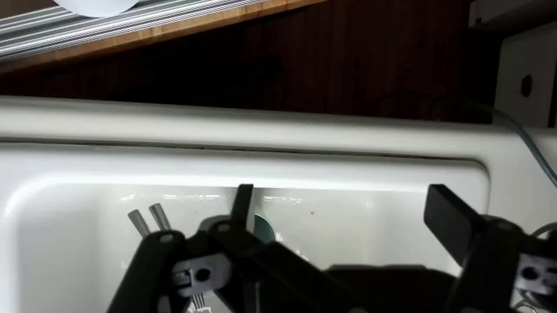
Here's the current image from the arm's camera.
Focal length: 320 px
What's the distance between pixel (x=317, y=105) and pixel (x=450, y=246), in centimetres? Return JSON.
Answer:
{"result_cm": 123}
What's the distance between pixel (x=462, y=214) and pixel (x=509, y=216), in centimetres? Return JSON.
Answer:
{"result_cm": 41}
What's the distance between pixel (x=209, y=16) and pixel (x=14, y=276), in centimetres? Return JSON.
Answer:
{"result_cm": 41}
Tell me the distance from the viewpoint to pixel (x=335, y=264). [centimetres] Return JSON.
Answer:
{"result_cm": 63}
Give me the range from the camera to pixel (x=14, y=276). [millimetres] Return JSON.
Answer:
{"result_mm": 377}
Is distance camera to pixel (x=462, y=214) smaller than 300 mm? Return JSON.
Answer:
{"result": true}
